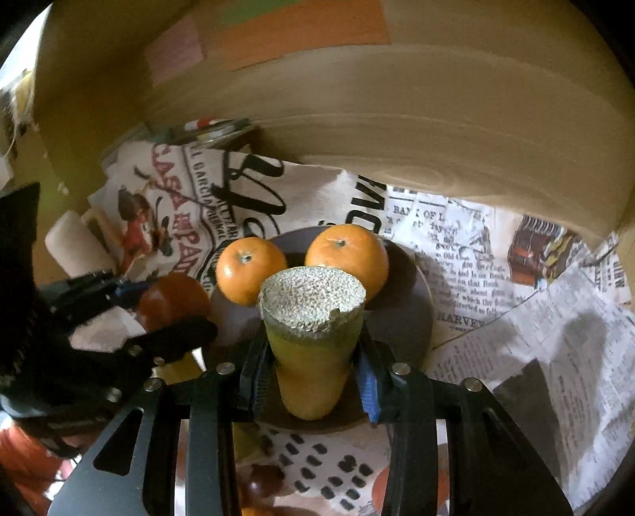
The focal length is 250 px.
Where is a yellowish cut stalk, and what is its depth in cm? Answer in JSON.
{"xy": [314, 345], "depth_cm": 8.2}
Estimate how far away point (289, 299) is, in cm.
8.8
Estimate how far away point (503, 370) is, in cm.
13.3
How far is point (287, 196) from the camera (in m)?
0.267
